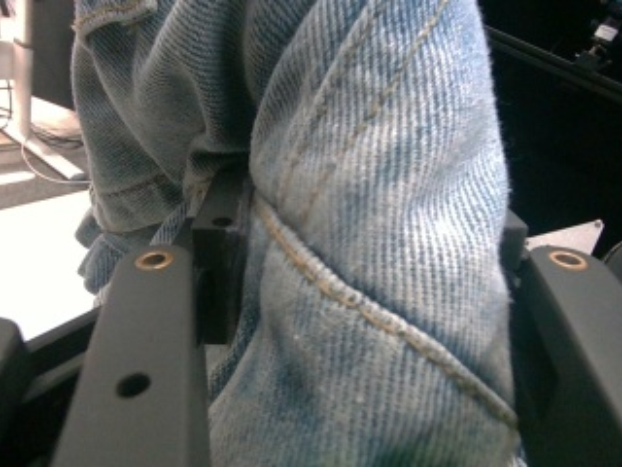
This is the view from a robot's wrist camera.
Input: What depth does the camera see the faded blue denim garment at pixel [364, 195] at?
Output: 69 millimeters.
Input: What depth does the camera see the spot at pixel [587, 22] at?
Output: 1029 millimeters.
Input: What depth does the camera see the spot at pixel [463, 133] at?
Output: 72 millimeters.
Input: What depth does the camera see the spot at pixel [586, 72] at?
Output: 1062 millimeters.
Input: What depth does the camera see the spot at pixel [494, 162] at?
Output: 77 millimeters.
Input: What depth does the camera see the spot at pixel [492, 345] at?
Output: 71 millimeters.
